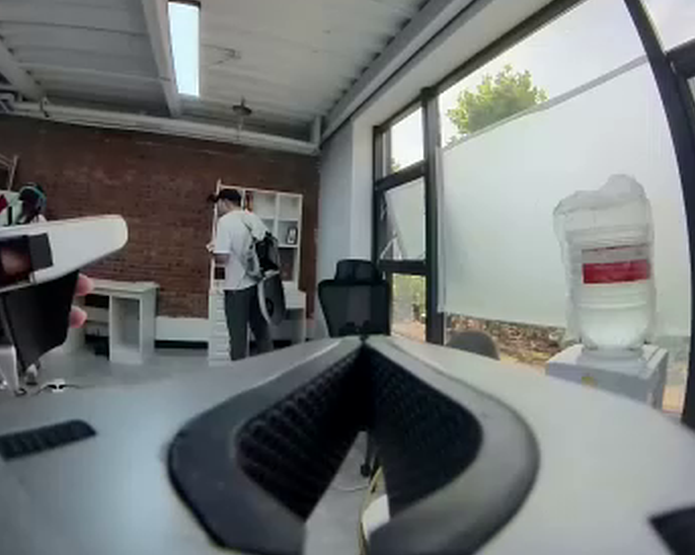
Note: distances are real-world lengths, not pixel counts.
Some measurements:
- Measure how far point (444, 43) and point (236, 244) are from each other.
- 2.21m
- Measure how far point (341, 124) and point (560, 116) are from each other.
- 2.45m
- Measure how far point (134, 248) and point (627, 225) are from each other.
- 4.03m
- Of the two, point (627, 225) and point (124, 282), which is closest to the camera?
- point (627, 225)
- Tell me the distance between the camera and point (134, 248).
- 3.13m
- Is point (560, 116) less than 0.75m from the camera? (Y/N)
- N
- distance camera point (236, 244)
- 2.46m
